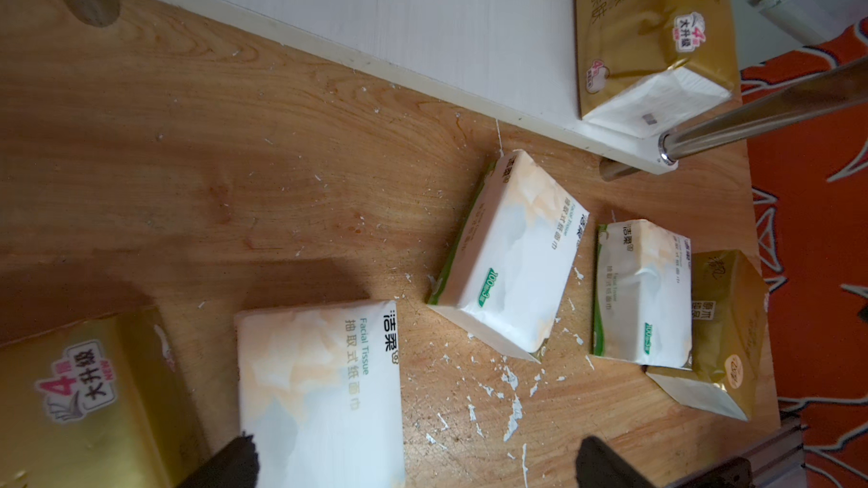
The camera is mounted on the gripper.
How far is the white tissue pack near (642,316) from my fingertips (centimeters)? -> 30 cm
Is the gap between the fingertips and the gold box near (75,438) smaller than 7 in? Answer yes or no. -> yes
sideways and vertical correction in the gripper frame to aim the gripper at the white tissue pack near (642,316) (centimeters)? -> 21 cm to the right, then 8 cm down
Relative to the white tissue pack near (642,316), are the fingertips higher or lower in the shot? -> lower
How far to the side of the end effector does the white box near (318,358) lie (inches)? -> 2 in to the left
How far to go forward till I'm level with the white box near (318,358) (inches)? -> 3 in
